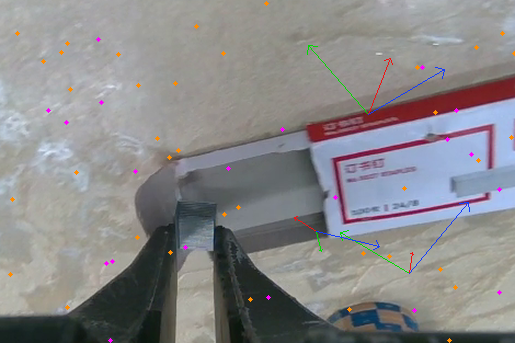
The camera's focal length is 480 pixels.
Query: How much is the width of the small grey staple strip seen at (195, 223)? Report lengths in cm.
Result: ~1.2 centimeters
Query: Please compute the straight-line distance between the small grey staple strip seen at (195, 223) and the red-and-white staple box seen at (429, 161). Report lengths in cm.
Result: ~7.0 centimeters
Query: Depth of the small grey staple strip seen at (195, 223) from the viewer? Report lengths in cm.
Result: ~14.7 centimeters
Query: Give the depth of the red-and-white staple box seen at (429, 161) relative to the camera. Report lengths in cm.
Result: ~13.3 centimeters
